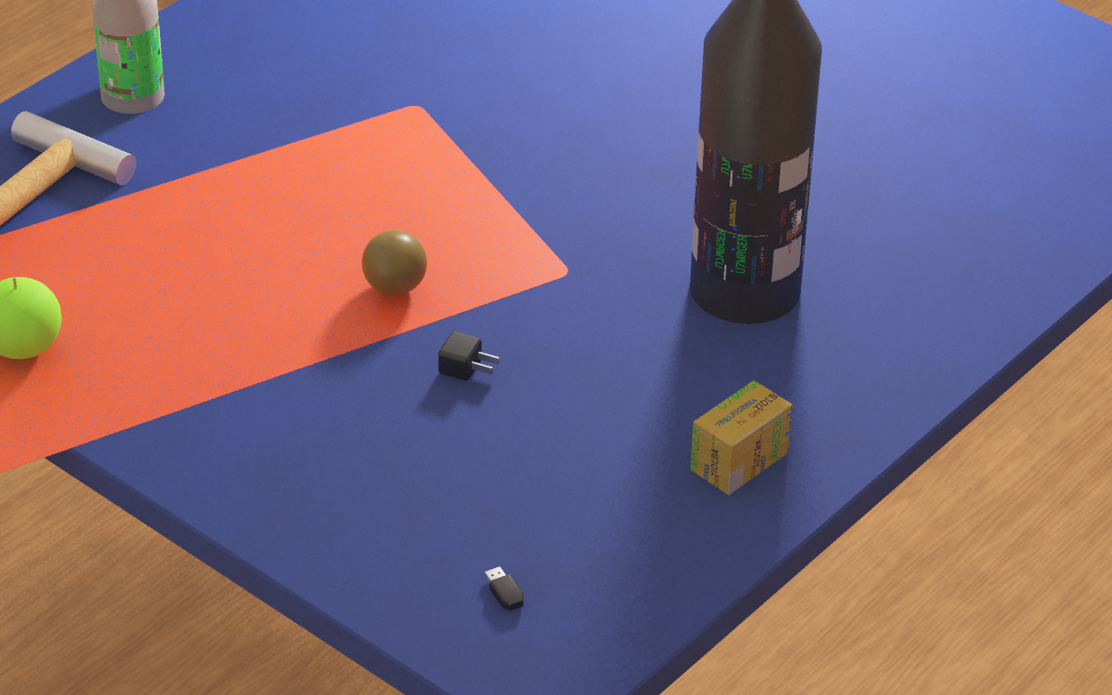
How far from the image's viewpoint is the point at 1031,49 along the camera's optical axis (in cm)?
269.3

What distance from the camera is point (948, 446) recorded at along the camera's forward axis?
371.1 cm

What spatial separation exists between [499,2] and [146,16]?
348 mm

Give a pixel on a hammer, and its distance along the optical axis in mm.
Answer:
(57,161), 2509 mm

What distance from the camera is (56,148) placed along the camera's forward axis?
99.04 inches

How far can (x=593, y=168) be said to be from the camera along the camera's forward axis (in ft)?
8.365

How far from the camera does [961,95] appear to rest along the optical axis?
2637 millimetres

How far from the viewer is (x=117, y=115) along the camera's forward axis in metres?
2.596

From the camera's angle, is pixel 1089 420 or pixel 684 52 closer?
pixel 684 52

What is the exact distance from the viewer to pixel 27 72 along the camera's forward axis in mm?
4272

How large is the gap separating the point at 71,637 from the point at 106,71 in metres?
1.043

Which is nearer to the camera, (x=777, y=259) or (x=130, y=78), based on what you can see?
(x=777, y=259)

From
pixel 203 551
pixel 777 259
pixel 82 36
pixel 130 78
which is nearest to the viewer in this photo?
pixel 203 551

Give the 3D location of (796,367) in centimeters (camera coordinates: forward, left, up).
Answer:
(236.1, -18.5, -1.5)

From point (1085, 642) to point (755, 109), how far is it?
137.5cm

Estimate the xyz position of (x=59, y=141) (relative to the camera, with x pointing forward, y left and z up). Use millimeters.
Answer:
(2526, 408, 170)

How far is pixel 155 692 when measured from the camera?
3381mm

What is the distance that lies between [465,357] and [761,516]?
0.867 ft
